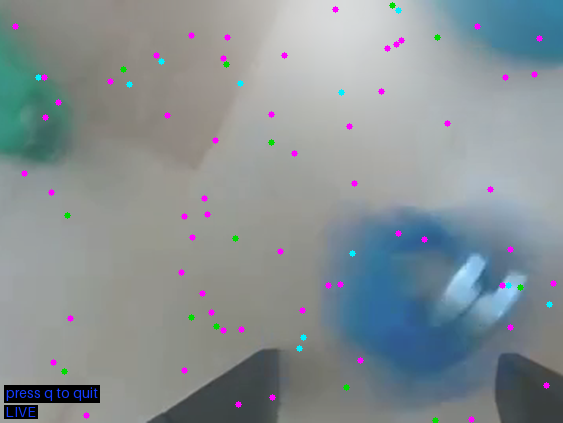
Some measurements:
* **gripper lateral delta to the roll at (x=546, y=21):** Right: 24 mm.
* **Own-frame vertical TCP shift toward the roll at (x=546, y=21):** Up.
